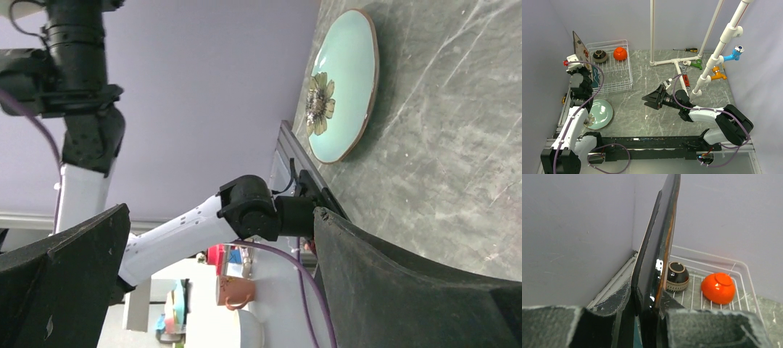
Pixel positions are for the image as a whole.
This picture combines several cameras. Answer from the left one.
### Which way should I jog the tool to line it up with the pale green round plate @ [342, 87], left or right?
Right

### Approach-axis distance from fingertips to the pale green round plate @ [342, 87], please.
About 28.7 centimetres

